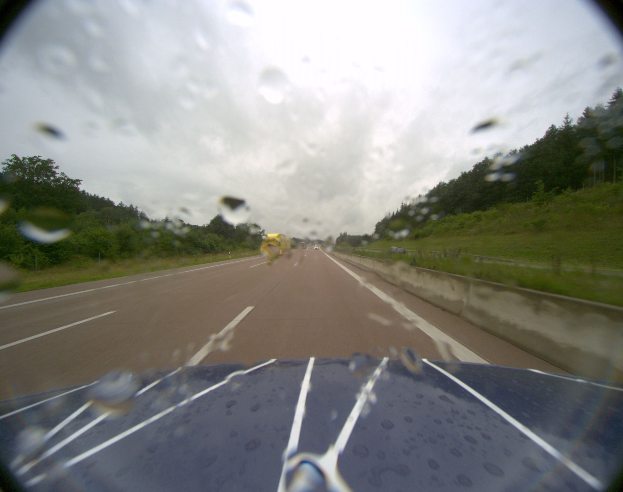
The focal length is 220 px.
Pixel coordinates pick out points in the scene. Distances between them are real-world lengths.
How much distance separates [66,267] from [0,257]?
4.35 metres

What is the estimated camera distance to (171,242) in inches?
1484

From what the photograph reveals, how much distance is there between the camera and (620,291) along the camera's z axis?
351 centimetres

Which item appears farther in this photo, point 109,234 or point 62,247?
point 109,234

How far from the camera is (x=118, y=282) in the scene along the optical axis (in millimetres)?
11816

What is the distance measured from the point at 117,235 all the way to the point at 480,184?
84.7 metres

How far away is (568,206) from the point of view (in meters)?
33.7

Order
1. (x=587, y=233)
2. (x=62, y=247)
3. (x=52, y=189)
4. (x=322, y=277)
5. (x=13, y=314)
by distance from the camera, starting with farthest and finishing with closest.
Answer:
(x=52, y=189) > (x=587, y=233) > (x=62, y=247) > (x=322, y=277) > (x=13, y=314)

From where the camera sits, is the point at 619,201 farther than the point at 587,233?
Yes

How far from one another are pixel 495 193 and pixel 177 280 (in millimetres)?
77567

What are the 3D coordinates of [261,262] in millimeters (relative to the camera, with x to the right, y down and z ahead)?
(-5596, 1516, 23922)

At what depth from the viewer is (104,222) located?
46.5 m

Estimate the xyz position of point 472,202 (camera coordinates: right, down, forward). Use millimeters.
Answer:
(49596, -14245, 67875)

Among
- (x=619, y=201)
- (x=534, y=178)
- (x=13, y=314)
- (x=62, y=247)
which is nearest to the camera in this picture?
(x=13, y=314)

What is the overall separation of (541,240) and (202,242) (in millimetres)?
59554

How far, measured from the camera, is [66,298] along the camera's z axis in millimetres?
8089

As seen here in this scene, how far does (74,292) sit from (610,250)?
3967 cm

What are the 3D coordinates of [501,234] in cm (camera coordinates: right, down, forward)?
(3285, -250, 3803)

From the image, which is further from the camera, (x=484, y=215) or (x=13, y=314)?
(x=484, y=215)

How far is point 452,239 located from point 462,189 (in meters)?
31.8

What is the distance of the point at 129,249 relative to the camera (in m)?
31.9

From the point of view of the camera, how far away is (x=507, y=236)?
118 ft

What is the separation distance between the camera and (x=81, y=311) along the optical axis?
628 centimetres
